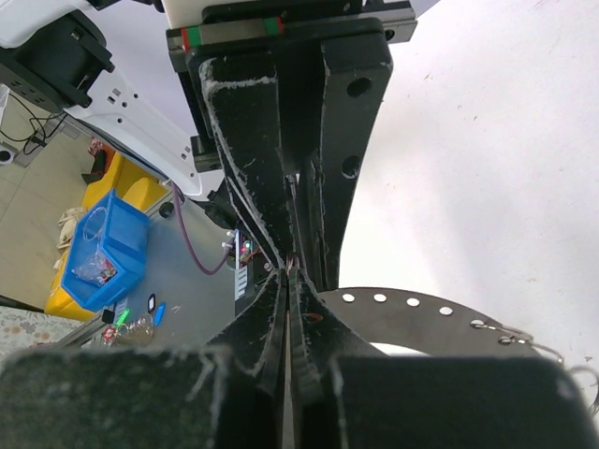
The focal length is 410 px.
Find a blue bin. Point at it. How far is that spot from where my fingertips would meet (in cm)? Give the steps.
Where the fingertips would meet: at (289, 276), depth: about 14.9 cm
Blue bin: at (111, 231), depth: about 87.2 cm
Forward = object depth - fingertip depth = 87.2 - 14.9 = 72.3 cm
Right of the fingertips: about -39.0 cm
Down from the fingertips: about -1.0 cm
Distance = sqrt(forward^2 + right^2 + down^2) = sqrt(72.3^2 + (-39.0)^2 + (-1.0)^2) = 82.2 cm
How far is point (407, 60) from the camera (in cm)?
65.0
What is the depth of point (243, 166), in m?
0.140
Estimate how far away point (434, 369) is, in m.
0.032
